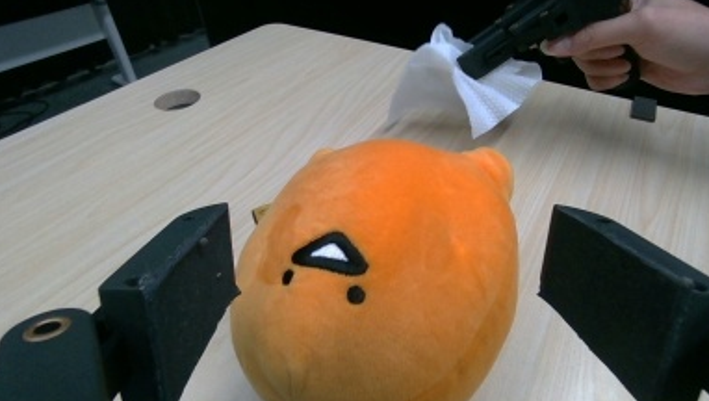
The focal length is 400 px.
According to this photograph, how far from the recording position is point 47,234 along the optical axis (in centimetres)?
29.1

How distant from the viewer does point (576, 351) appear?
0.217 metres

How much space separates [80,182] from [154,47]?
221.9 centimetres

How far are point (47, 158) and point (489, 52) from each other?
39.5 centimetres

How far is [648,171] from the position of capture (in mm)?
330

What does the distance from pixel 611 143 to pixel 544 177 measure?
8.9 centimetres

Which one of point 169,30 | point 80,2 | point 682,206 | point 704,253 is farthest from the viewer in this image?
point 169,30

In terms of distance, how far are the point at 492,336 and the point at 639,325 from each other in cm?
8.1

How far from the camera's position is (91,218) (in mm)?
303

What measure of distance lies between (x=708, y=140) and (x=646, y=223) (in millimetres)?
152

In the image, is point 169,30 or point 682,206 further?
point 169,30

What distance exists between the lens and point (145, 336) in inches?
2.54

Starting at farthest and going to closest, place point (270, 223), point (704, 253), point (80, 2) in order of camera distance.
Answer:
point (80, 2) → point (704, 253) → point (270, 223)

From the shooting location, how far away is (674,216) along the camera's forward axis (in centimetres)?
29.2

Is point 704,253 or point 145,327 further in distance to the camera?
point 704,253

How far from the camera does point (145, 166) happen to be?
350mm

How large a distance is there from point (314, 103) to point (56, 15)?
180.4 centimetres

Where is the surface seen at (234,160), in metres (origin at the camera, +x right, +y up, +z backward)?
(-0.105, 0.035, -0.354)

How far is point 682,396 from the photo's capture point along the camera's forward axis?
70 millimetres

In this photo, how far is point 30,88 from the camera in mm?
1865

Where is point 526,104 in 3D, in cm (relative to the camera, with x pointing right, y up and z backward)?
(17.6, 9.8, -41.3)

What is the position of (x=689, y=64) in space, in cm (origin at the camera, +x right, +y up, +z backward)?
(23.6, 9.6, -28.2)

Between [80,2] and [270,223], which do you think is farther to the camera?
[80,2]
